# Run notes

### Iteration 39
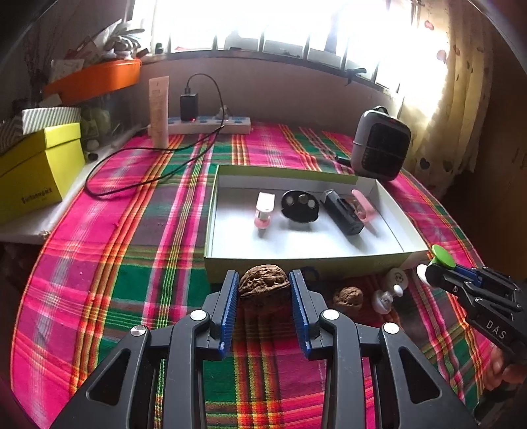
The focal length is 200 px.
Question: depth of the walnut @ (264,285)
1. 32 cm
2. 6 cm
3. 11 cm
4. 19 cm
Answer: 3


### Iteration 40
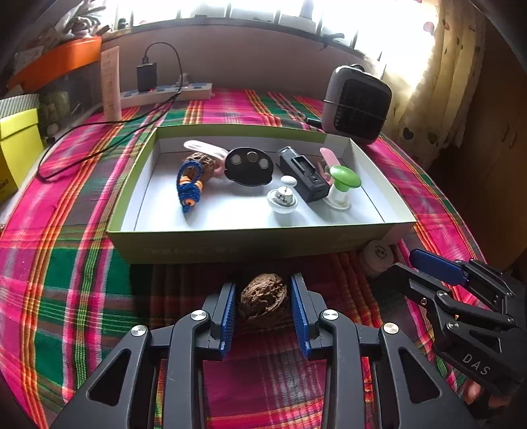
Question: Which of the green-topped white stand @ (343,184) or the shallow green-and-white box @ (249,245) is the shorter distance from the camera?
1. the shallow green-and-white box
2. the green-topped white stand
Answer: 1

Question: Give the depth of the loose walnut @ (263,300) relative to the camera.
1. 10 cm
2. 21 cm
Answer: 1

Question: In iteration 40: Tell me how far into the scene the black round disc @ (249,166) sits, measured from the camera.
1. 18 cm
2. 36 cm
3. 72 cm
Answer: 1

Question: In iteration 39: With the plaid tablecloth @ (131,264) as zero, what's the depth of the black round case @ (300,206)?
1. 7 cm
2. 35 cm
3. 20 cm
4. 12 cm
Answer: 1


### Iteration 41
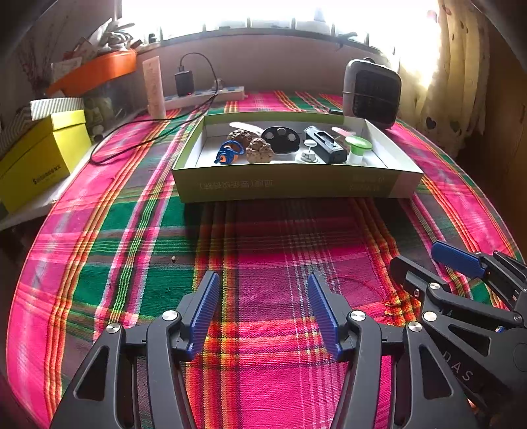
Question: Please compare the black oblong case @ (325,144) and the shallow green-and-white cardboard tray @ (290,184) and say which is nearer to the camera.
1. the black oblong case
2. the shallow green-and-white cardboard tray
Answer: 2

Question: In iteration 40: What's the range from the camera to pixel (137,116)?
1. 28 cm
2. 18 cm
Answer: 1

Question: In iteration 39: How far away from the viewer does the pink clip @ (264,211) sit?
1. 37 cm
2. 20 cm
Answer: 2

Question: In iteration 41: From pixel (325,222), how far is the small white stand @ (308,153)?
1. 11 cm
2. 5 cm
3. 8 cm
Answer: 3

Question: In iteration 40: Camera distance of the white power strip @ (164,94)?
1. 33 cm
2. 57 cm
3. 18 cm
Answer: 1

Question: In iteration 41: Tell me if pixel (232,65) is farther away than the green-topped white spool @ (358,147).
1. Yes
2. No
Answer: 1

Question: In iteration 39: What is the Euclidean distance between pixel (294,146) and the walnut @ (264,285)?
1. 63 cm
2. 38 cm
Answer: 2

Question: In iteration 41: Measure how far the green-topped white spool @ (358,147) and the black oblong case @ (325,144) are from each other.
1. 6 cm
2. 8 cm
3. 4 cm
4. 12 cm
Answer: 3

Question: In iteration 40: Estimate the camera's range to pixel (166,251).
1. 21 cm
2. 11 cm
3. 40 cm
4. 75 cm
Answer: 2

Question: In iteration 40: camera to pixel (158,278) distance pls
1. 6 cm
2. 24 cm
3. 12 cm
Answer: 3

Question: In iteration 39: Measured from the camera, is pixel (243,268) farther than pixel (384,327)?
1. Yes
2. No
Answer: 1

